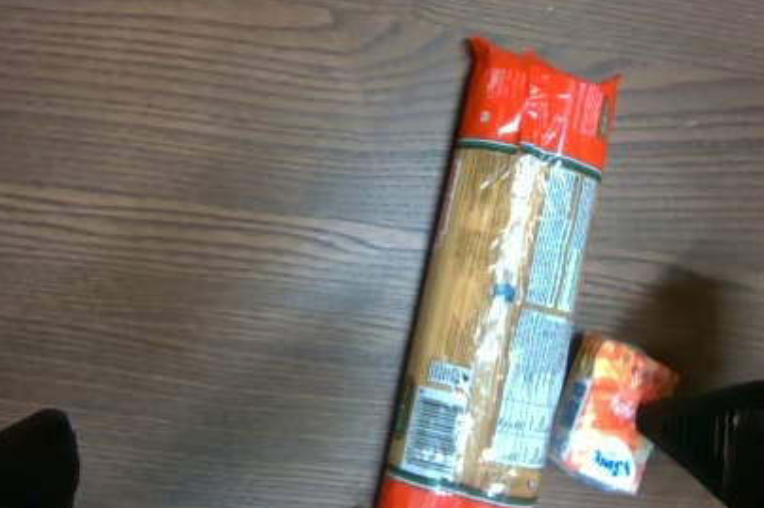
(1) Which direction and how far sideways to align the fingertips with the small orange packet? In mm, please.
Solution: right by 122
(2) So how far away from us is the small orange packet in this picture? In mm, please.
Solution: 332
